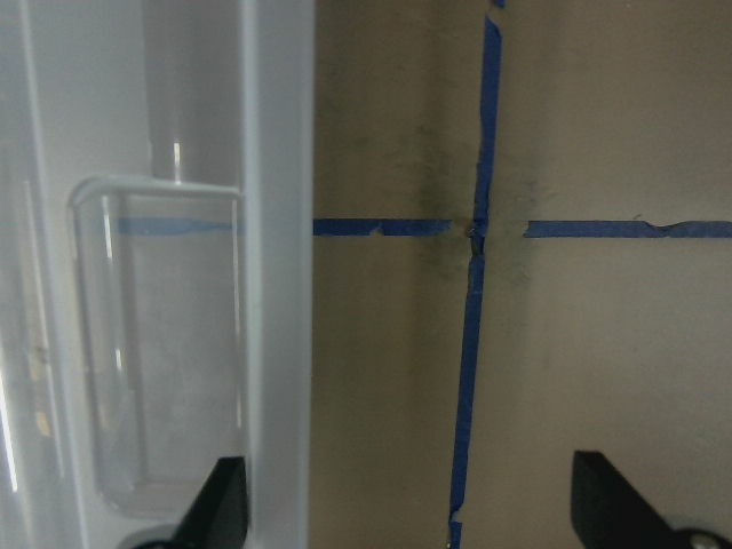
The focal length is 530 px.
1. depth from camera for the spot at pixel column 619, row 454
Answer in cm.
Around 35.9 centimetres
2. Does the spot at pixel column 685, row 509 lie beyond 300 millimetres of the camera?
Yes
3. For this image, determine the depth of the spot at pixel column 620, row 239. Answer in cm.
Around 32.1 centimetres
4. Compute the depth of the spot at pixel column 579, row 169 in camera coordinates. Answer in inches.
Around 12.1 inches
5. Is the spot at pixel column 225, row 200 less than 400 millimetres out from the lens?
Yes
